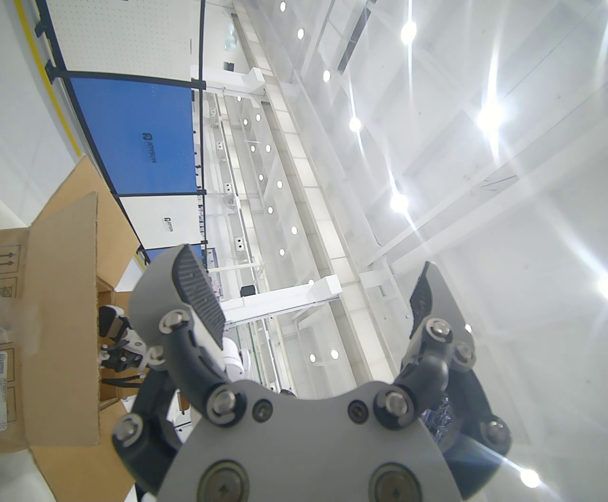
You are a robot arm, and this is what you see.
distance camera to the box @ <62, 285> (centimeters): 19
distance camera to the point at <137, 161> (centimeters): 236
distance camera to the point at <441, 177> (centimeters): 353
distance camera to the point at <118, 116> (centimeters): 193
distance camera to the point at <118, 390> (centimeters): 42
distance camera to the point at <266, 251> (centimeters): 711
